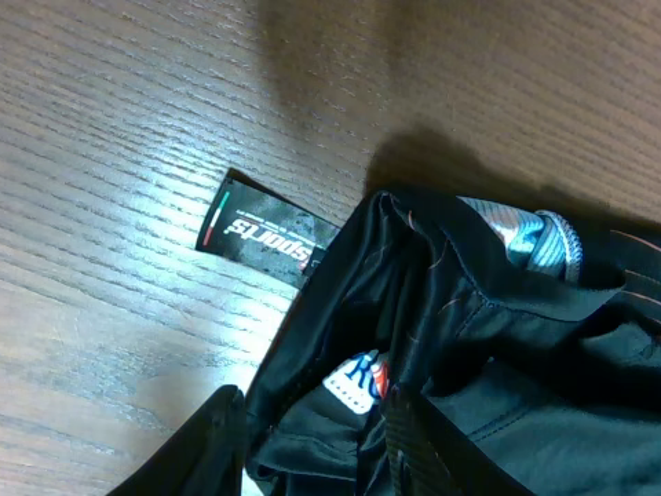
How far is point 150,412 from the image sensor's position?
0.199m

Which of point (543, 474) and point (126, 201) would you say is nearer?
point (126, 201)

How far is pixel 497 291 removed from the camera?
14.8 cm

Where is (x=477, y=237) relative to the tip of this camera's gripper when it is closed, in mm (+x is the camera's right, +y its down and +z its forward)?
(51, -37, 52)

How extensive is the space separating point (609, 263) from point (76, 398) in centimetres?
22.4

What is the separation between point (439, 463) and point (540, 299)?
0.350 ft

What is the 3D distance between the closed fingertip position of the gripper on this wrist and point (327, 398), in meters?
0.084

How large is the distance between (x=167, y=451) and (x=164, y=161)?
0.109 m

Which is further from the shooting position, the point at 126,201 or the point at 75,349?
the point at 75,349

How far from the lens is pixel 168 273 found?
0.168 metres

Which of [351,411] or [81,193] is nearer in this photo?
[81,193]

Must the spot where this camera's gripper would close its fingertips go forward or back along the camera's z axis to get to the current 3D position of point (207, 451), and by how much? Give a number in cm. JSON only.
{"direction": "back", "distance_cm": 2.9}

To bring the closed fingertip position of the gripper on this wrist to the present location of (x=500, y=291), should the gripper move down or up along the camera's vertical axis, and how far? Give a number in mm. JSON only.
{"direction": "up", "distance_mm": 20}

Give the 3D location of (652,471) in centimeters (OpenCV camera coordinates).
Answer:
(13.1, 9.2, 18.5)

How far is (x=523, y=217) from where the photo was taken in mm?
154

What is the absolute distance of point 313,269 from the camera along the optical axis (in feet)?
0.567

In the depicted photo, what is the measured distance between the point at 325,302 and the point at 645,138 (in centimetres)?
12.8

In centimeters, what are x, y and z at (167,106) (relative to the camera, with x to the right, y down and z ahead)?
(-5.2, -4.5, 14.2)

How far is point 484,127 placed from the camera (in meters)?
0.154

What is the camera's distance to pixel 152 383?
7.53 inches

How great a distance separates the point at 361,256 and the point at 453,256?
0.032 meters

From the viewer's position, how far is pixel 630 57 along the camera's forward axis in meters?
0.147

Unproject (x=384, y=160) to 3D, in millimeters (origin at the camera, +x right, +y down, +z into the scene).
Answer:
(19, -30, 156)

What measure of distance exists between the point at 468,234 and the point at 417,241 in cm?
1.8

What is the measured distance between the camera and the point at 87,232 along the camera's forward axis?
0.519 ft
